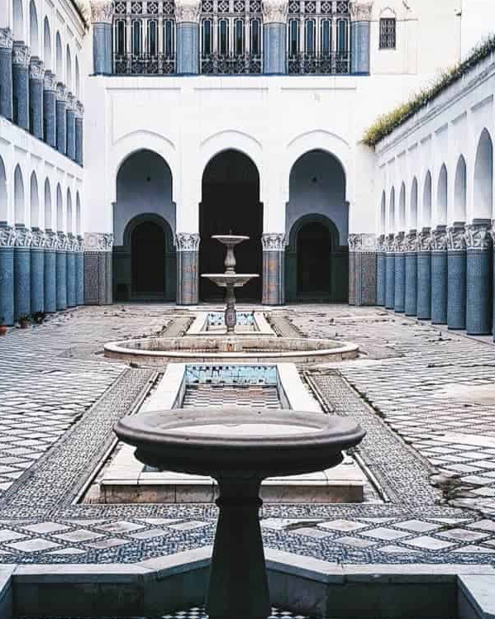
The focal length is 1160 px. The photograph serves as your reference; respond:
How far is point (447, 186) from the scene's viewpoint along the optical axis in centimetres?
2126

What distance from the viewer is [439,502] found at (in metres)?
6.21

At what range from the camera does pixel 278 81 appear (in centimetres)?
3011

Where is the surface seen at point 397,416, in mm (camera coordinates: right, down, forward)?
(1236, 877, 9535)

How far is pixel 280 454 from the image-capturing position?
345cm

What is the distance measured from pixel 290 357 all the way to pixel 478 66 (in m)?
6.71

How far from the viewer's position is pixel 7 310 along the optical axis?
2009cm

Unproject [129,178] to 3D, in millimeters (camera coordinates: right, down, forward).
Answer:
(-3307, -3674, 32459)

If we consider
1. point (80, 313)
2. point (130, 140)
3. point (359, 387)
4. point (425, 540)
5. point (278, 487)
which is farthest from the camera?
point (130, 140)

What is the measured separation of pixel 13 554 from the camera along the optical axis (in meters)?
5.12

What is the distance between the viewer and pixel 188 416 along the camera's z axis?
4293 millimetres

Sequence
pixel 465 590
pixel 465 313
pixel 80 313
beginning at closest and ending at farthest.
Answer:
pixel 465 590 < pixel 465 313 < pixel 80 313

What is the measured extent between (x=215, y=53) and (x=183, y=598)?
89.1 ft

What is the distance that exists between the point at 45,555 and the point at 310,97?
85.5ft

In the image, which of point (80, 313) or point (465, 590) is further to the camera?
point (80, 313)

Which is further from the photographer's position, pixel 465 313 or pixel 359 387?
pixel 465 313

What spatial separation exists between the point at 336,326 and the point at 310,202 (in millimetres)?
11998

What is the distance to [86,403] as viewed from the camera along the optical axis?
10.3 m

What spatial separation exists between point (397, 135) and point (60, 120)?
776cm

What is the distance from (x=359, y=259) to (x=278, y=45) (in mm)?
5936

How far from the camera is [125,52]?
30.6m

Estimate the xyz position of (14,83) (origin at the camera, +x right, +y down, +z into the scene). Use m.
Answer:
(-4.47, -4.33, 22.27)

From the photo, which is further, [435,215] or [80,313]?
[80,313]
